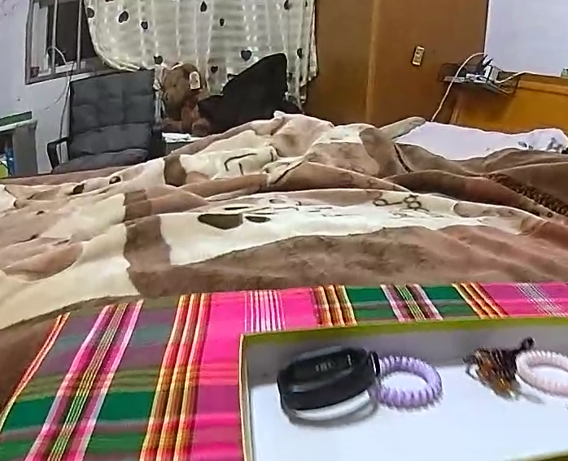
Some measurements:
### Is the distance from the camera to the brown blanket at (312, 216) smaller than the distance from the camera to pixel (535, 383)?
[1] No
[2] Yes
1

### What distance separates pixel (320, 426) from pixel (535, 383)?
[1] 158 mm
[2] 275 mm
1

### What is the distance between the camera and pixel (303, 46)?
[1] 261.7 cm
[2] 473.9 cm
1

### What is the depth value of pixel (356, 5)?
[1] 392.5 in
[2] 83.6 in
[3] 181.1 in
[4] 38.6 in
2

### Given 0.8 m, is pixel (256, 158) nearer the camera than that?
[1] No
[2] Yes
1

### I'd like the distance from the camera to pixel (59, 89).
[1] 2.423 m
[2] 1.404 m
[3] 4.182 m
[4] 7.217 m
1

